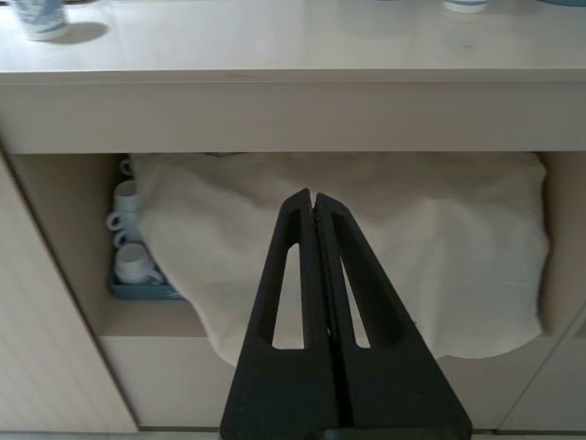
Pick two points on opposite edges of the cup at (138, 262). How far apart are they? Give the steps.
True size ≈ 7.3 cm
Edge pixels: (138, 243), (139, 283)
Size in the image = √((139 - 138)² + (283 - 243)²) = 40 px
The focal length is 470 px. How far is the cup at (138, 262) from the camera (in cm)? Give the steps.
Distance = focal length · true size / size in the image = 470 · 7.3 / 40 = 85.8 cm
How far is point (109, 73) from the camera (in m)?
0.479
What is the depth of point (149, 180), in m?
0.823
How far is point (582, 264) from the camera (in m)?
0.727
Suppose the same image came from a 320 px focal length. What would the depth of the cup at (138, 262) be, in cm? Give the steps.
Distance = focal length · true size / size in the image = 320 · 7.3 / 40 = 58.4 cm
